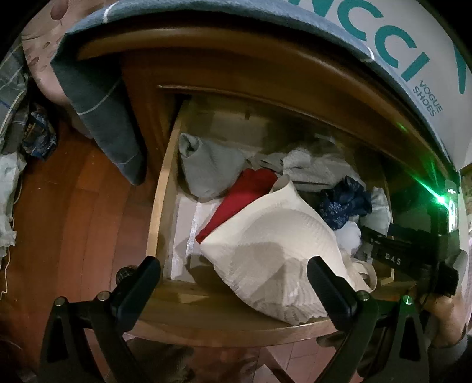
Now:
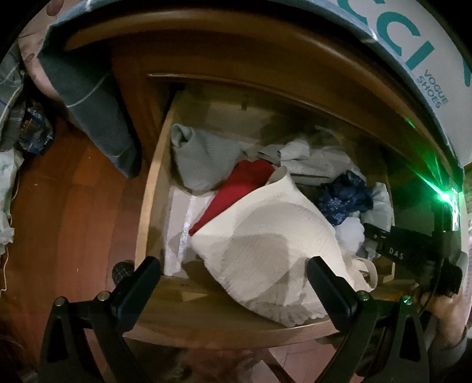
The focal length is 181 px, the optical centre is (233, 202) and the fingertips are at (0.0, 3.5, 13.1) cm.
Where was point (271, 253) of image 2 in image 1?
[275, 257]
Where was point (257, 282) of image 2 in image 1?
[263, 284]
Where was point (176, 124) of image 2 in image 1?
[183, 133]
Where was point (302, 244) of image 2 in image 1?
[304, 247]
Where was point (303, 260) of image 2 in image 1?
[305, 263]
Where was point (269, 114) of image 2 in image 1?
[271, 123]
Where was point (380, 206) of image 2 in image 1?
[378, 210]
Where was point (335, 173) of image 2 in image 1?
[335, 180]
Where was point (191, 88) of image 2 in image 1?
[196, 98]
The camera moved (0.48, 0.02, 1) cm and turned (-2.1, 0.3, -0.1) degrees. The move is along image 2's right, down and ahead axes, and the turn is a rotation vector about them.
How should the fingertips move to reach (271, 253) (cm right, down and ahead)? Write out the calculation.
Match in image 1: (275, 257)
Lens distortion: small
Corrected for the turn = (275, 257) rotated by (2.1, -0.3, 0.1) degrees = (273, 250)
Disparity in y = 250 - 253 = -3 px, too small to triangulate
Estimated depth: about 12.1 cm
Right of the camera: about 2.7 cm
Down from the camera: about 3.6 cm
From the fingertips = (right, down, depth) - fingertips = (2.7, 3.6, 12.1) - (0.0, 3.5, 13.1) = (2.7, 0.1, -1.0) cm
Would the fingertips close on that exact spot? maybe
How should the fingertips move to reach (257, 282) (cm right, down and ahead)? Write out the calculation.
Match in image 1: (263, 284)
Lens distortion: small
Corrected for the turn = (263, 284) rotated by (2.1, -0.3, 0.1) degrees = (261, 276)
Disparity in y = 276 - 282 = -6 px, too small to triangulate
Estimated depth: about 11.7 cm
Right of the camera: about 1.7 cm
Down from the camera: about 5.6 cm
From the fingertips = (right, down, depth) - fingertips = (1.7, 5.6, 11.7) - (0.0, 3.5, 13.1) = (1.7, 2.1, -1.4) cm
Would the fingertips close on that exact spot? maybe
